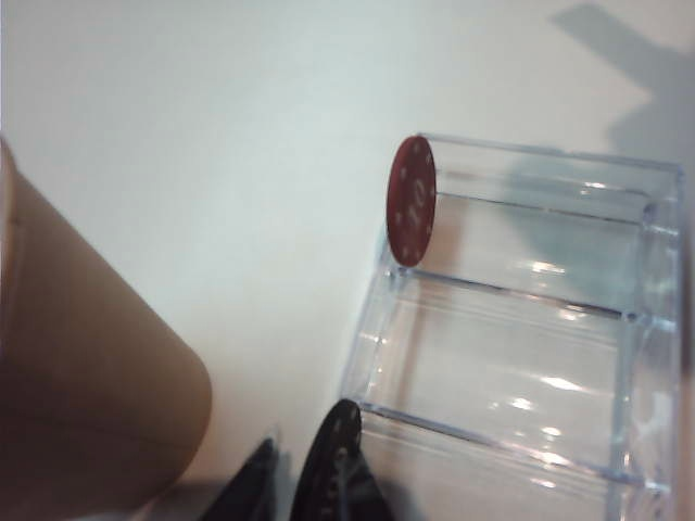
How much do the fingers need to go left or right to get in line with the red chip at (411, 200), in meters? right by 0.024 meters
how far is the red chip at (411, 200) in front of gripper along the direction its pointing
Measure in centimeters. 6.6 centimeters
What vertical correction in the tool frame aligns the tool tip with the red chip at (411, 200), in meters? up by 0.027 meters
